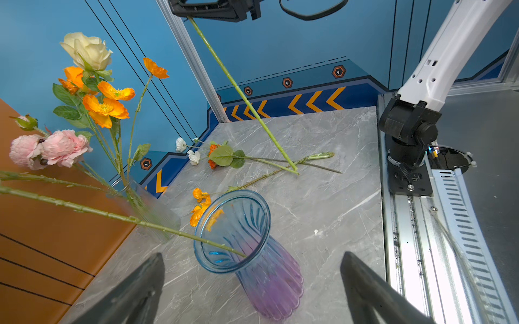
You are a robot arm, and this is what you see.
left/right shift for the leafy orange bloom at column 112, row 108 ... Left 25.4 cm
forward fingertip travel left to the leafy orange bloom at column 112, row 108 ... 28.0 cm
